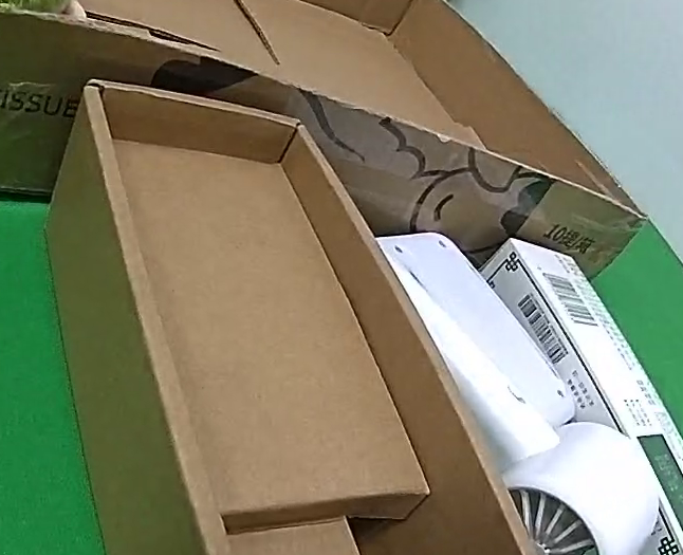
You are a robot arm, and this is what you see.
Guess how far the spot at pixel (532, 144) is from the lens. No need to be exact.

54 cm

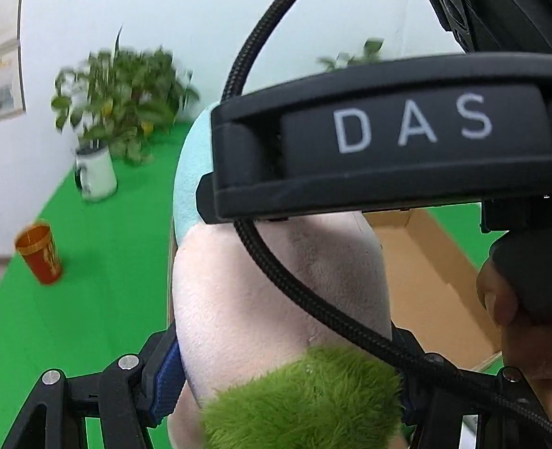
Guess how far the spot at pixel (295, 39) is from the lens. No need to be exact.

105 cm

